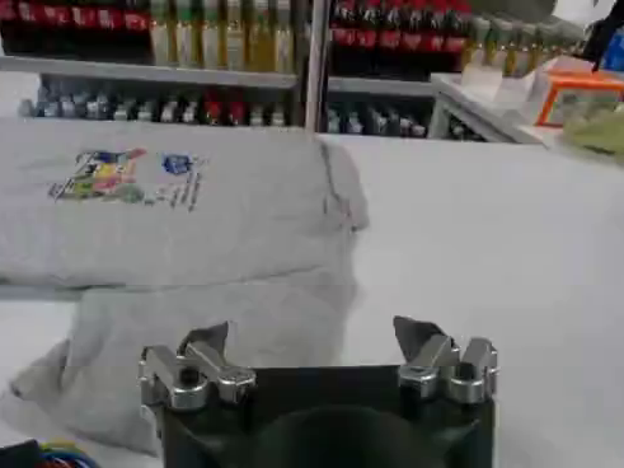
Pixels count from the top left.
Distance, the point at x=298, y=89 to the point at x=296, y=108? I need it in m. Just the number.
0.065
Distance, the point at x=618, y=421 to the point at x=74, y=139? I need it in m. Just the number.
0.624
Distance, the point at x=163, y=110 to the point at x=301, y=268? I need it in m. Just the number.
1.269
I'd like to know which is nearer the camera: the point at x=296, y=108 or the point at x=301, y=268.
point at x=301, y=268
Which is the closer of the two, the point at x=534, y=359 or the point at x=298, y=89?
point at x=534, y=359
